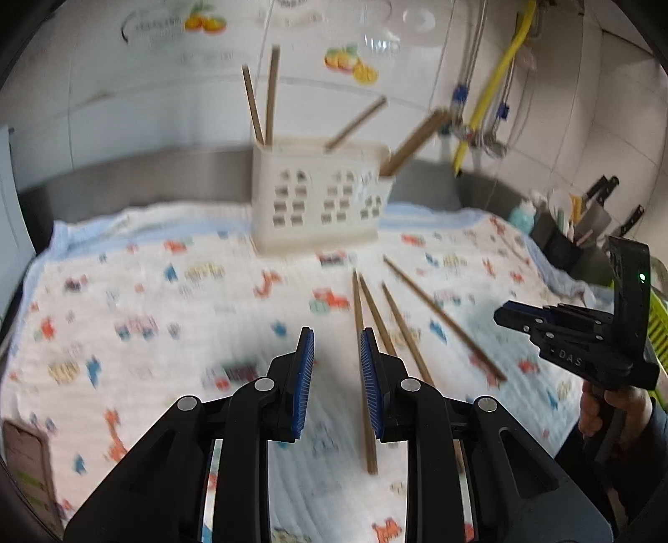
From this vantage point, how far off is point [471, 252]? 44.9 cm
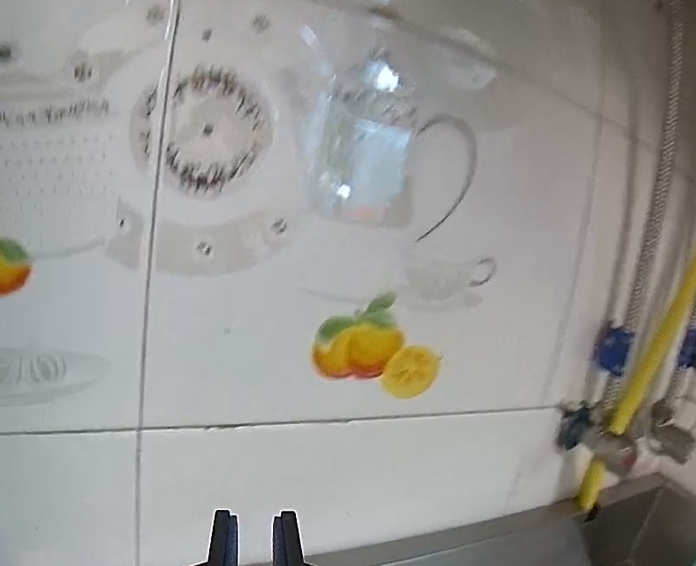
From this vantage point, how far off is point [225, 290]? 28.4 cm
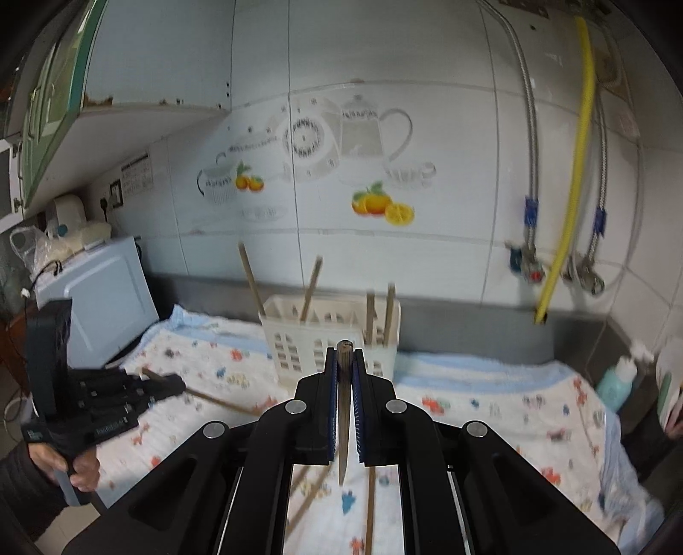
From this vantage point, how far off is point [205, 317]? 57.5 cm
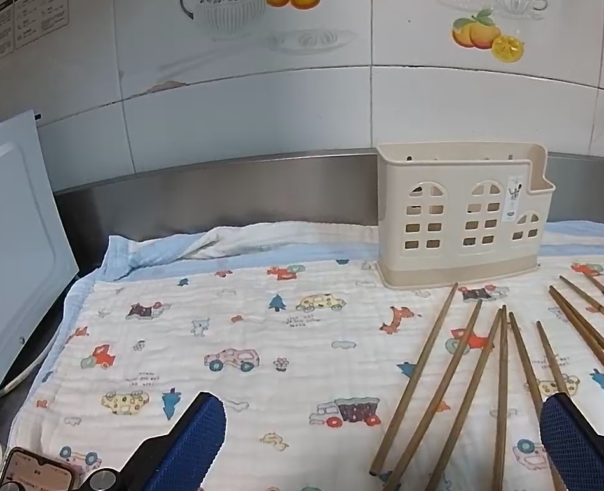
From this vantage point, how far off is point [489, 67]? 42.6 cm
